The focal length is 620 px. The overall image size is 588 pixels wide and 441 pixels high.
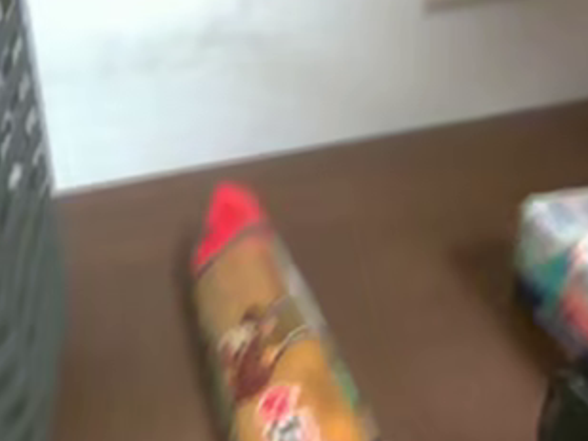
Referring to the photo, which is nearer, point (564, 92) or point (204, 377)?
point (204, 377)

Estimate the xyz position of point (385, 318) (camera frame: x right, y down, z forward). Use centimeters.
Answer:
(6.0, 6.6, 43.6)

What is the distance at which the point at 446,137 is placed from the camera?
67.4cm

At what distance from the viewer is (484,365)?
1.300 ft

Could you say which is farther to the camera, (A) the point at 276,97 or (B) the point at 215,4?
(A) the point at 276,97

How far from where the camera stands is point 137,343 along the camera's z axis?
1.388 feet

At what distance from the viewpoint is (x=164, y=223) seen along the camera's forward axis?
553mm

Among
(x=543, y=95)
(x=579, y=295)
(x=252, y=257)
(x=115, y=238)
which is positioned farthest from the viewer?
(x=543, y=95)

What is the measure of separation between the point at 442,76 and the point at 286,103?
17.5 cm

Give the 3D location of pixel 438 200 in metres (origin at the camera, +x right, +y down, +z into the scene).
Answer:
(0.125, -0.019, 0.563)

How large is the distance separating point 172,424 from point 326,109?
0.392 m

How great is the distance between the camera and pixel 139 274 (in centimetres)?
49.0

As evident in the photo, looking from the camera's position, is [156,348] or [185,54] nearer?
[156,348]

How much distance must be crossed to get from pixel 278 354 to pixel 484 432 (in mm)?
120

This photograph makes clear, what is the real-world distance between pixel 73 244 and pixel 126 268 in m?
0.072

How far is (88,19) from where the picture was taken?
542 millimetres

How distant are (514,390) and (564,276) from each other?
0.237 ft

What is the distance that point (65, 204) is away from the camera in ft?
1.950

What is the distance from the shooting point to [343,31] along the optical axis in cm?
61.9

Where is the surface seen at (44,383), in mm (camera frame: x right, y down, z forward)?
(-140, 91, 338)

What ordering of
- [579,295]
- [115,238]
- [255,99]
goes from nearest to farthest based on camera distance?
[579,295] → [115,238] → [255,99]

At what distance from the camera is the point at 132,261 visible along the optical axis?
506 mm

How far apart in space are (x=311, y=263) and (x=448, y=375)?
142 mm
